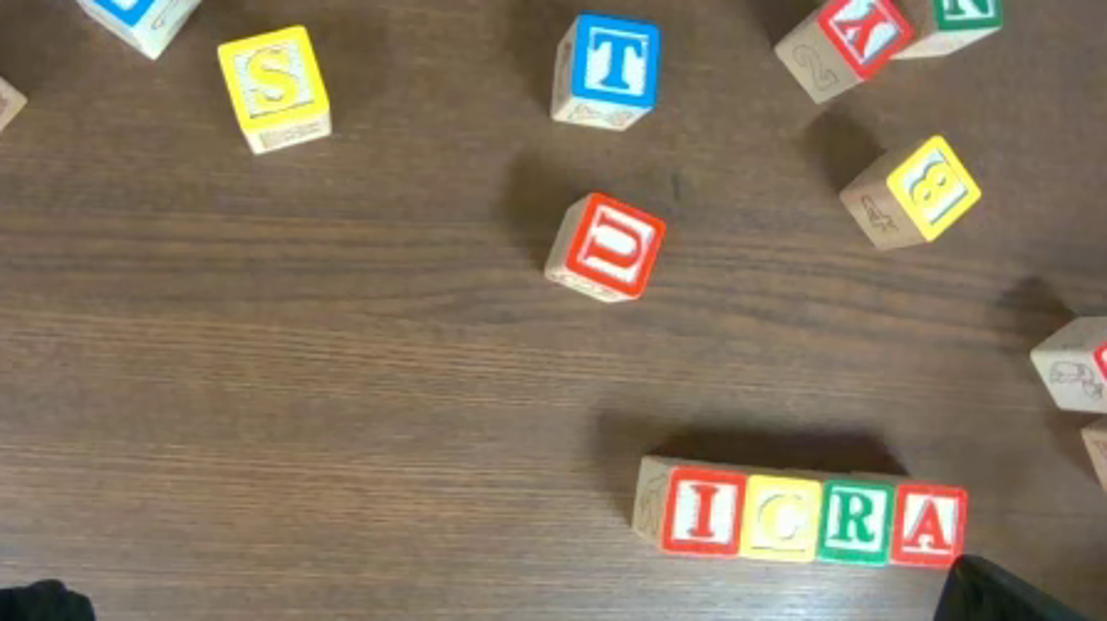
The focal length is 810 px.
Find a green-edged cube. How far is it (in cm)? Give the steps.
Location: (860, 501)
Edges: (852, 562), (860, 481)
Size in pixels = sqrt((860 - 852)**2 + (562 - 481)**2) = 81 px
Physical size ~ 3.0 cm
Distance = focal length * physical size / size in pixels = 810 * 3.0 / 81 = 30.0 cm
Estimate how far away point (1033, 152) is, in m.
0.35
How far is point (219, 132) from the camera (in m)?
0.29
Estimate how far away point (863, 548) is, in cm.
29.9
